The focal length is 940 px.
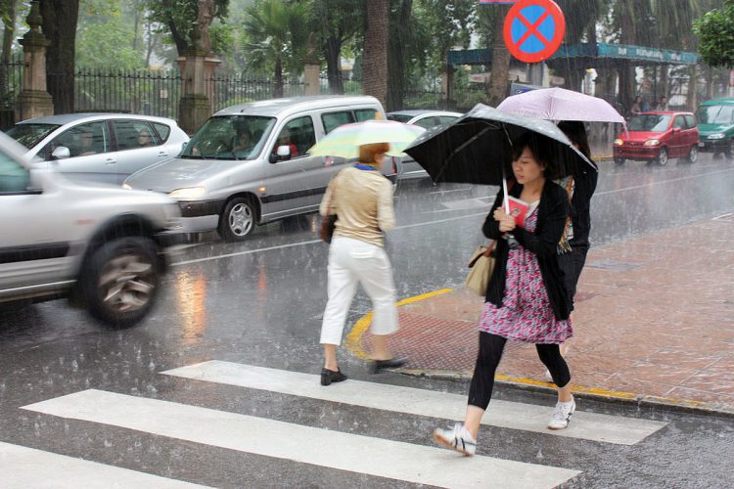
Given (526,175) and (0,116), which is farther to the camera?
(0,116)

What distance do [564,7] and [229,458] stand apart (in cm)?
3624

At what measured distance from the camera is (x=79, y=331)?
304 inches

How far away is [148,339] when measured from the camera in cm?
748

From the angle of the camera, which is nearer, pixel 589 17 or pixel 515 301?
pixel 515 301

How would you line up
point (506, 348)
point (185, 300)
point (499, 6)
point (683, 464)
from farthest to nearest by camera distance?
point (499, 6) > point (185, 300) > point (506, 348) > point (683, 464)

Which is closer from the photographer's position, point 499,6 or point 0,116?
point 0,116

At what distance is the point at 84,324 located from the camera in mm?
7973

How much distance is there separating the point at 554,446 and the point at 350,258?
1.91 metres

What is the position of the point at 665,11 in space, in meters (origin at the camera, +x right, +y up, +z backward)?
(12.46, 9.73, -39.19)

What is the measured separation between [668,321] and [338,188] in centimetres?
330

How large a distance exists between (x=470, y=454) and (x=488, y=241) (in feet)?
23.7

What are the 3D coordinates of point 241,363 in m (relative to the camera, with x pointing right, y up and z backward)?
(-0.92, -0.87, -6.86)

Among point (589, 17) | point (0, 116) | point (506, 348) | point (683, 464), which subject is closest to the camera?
point (683, 464)

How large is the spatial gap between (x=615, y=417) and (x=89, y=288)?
421cm

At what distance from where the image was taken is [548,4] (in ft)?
37.9

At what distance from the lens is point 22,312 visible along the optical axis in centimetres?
834

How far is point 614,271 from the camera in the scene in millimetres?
10375

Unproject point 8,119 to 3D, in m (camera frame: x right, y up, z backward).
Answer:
(-8.01, 2.79, -20.98)

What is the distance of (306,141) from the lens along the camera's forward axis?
538 inches

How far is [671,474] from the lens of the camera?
4672mm

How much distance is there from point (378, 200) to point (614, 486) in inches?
99.4

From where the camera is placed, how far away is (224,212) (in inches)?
495
